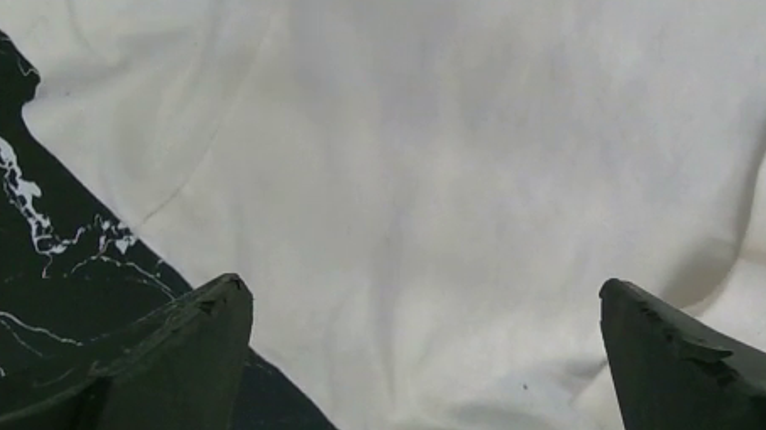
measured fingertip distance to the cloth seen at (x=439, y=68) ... 9.4 centimeters
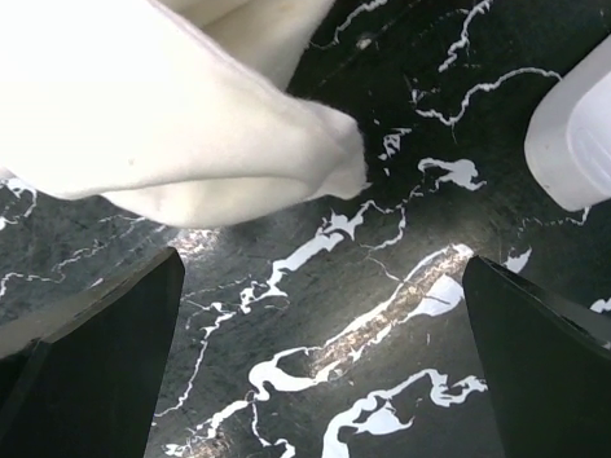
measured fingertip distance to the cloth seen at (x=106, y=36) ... 8.2 centimeters
